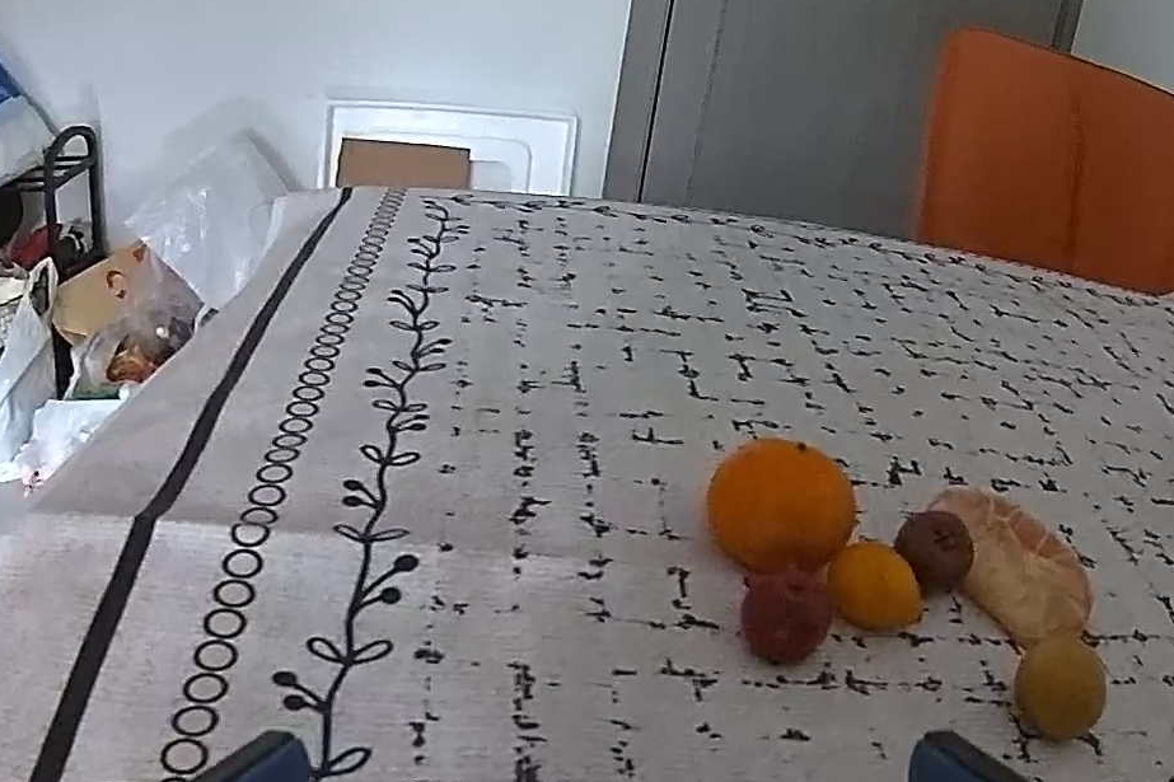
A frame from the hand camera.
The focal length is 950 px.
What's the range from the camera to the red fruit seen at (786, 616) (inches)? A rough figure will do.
Roughly 10 inches
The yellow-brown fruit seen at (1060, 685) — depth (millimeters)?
Roughly 229 millimeters
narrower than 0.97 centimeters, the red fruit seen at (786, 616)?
Nope
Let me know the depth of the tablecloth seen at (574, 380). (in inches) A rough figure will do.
Roughly 14 inches
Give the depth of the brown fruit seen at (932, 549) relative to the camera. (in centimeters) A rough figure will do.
Roughly 27 centimeters
